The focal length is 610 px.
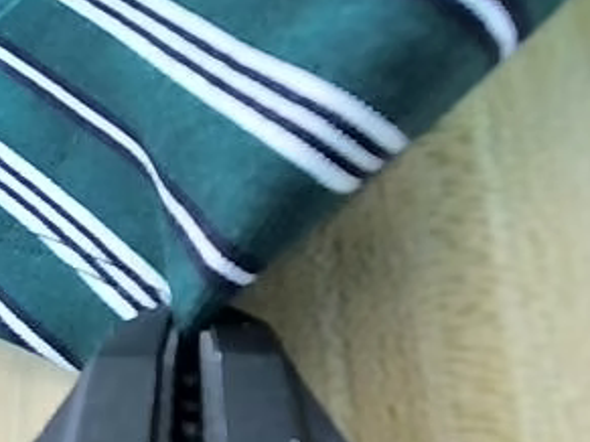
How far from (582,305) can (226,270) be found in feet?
0.179

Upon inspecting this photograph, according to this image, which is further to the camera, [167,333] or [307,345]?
[307,345]

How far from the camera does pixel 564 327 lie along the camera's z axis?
10.2cm

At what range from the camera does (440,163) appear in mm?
109

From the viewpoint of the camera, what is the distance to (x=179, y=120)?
9.3 cm

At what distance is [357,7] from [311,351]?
58 millimetres

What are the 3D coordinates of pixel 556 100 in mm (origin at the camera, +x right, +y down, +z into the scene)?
(39, -18, 106)

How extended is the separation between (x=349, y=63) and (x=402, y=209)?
0.108ft

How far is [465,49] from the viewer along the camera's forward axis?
8.7 cm

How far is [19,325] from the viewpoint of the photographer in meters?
0.107

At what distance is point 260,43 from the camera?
0.293ft

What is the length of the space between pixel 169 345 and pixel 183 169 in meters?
0.027

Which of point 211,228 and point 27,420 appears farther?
point 27,420

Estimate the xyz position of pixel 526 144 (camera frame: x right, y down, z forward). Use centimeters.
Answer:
(3.5, -1.2, 10.6)

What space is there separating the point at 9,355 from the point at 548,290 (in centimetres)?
9.6

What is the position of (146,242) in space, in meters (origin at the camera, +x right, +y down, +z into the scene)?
(-0.025, 0.004, 0.101)

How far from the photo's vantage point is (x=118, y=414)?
6.5cm

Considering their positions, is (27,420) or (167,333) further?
(27,420)

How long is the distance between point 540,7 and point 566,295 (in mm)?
42

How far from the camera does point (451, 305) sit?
10.6cm

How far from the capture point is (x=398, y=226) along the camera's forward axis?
0.361 ft
